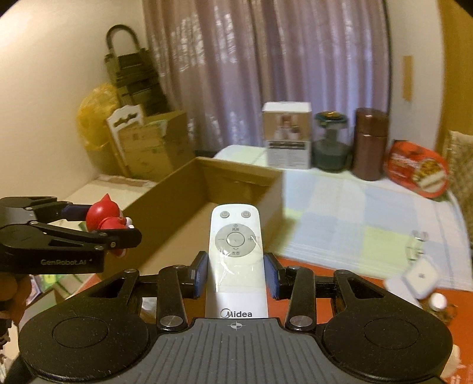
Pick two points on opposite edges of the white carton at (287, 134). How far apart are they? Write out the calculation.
Actual span ≈ 13.3 cm
Endpoints: (263, 134), (311, 135)
Span in the image = √((311 - 263)² + (135 - 134)²) = 48 px
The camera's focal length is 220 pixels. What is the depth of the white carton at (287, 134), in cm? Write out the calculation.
Distance = focal length × actual span / span in the image = 220 × 13.3 / 48 = 61.0 cm
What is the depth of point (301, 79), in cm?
125.1
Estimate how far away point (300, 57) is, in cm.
116.1
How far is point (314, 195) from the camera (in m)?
0.53
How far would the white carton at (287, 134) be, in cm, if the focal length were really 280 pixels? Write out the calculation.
Distance = focal length × actual span / span in the image = 280 × 13.3 / 48 = 77.6 cm
